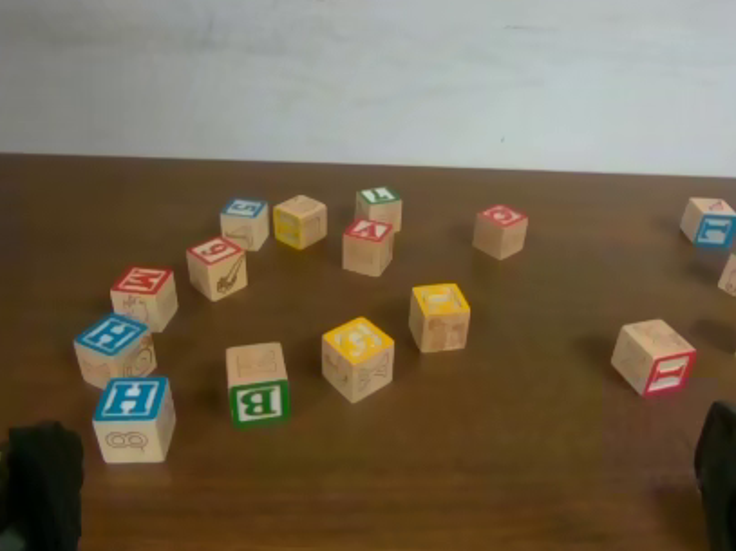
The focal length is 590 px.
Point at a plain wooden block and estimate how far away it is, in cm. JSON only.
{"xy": [216, 259], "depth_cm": 40.2}
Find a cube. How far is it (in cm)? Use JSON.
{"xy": [653, 356], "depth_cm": 33.1}
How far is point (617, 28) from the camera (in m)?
0.56
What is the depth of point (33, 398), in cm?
32.6
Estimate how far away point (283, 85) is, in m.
0.59
